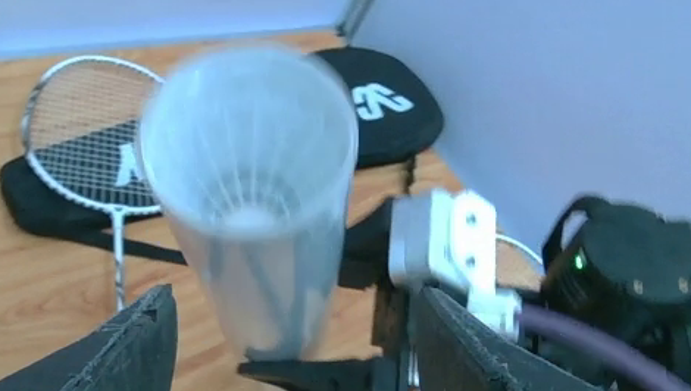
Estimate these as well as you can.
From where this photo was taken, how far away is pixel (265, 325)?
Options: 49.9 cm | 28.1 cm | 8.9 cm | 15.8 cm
28.1 cm
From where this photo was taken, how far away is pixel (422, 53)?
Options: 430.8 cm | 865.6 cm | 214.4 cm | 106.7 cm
106.7 cm
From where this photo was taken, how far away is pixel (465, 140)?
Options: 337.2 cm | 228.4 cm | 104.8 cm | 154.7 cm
104.8 cm
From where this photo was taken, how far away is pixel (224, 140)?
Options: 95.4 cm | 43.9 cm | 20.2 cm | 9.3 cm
20.2 cm
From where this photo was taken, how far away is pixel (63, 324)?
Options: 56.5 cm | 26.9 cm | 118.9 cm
56.5 cm
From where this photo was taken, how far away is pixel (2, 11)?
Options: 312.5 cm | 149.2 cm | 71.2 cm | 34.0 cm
71.2 cm
